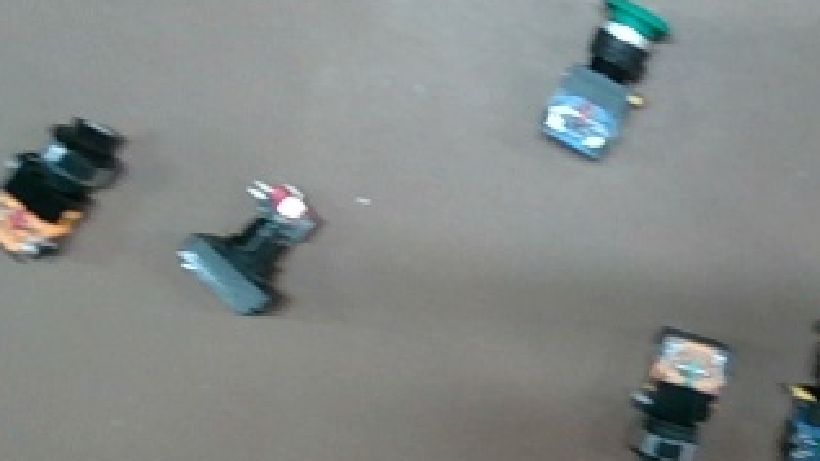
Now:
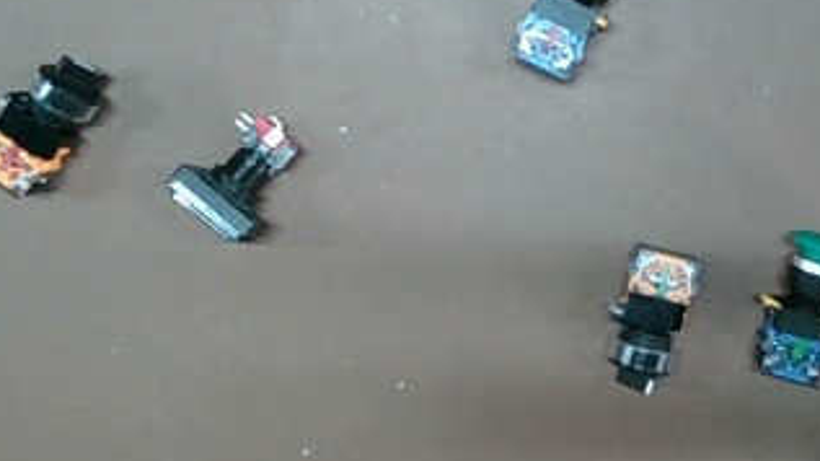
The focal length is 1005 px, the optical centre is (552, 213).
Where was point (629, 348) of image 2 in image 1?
[653, 438]
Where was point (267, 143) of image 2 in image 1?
[283, 214]
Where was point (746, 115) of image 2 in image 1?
[780, 198]
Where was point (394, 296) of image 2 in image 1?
[409, 374]
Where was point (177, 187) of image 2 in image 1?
[188, 257]
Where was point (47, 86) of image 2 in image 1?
[58, 148]
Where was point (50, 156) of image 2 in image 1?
[58, 219]
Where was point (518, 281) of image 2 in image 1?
[539, 362]
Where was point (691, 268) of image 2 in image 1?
[722, 357]
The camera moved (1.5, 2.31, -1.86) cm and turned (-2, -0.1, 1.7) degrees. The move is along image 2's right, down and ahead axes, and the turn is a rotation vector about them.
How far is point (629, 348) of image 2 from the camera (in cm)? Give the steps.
In image 1: (653, 438)
Lens distortion: small
Without the rotation = (653, 438) rotated by (2, 0.1, -1.7) degrees = (660, 398)
Shift in y = 398 - 348 = 50 px
Pixels from centre = 398 - 213 = 185 px
Depth = (focal length * move down - pixels from centre * move ahead) / shift = (1005 * 2.31 - 185 * (-1.86)) / 50 = (2321.55 - (-344.1)) / 50 = 2665.65 / 50 = 53.3 cm
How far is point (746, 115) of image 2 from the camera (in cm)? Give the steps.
In image 1: (780, 198)
Lens distortion: small
Without the rotation = (780, 198) rotated by (2, 0.1, -1.7) degrees = (781, 156)
Shift in y = 156 - 115 = 41 px
Pixels from centre = 156 - 213 = -57 px
Depth = (focal length * move down - pixels from centre * move ahead) / shift = (1005 * 2.31 - (-57) * (-1.86)) / 41 = (2321.55 - 106.02) / 41 = 2215.53 / 41 = 54.0 cm
